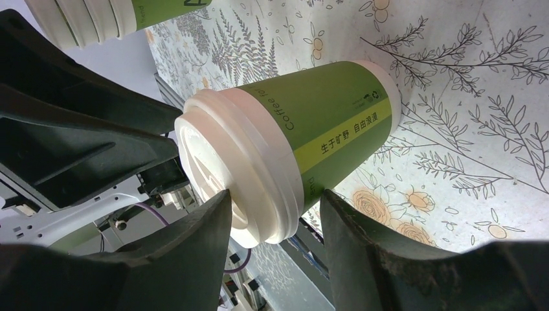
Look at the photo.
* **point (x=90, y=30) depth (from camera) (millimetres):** 223
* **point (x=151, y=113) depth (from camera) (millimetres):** 195
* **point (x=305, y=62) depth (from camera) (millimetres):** 232
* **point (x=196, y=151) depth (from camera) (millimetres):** 143
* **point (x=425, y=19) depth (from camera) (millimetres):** 143
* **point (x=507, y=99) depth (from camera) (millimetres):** 130
